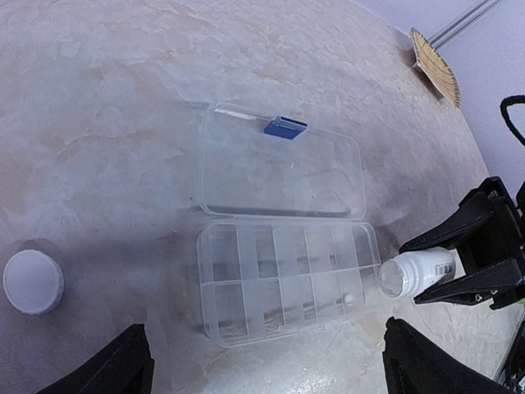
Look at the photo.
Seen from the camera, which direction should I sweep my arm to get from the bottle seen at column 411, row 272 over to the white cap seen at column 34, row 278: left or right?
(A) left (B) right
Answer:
A
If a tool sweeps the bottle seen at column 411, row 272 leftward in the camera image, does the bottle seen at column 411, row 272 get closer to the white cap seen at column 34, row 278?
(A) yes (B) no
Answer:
A
